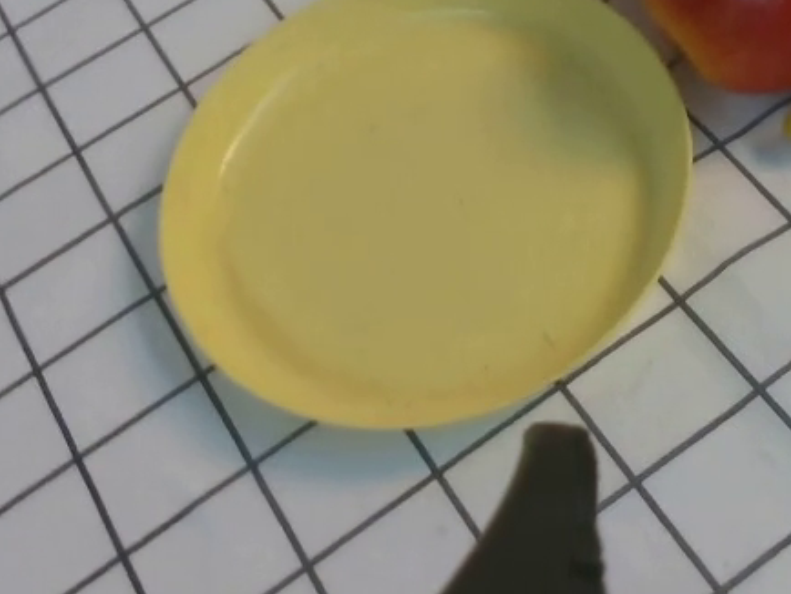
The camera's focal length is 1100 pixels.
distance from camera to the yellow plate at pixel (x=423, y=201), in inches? It's 15.6in away.
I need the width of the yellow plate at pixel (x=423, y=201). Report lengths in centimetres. About 18.5cm.
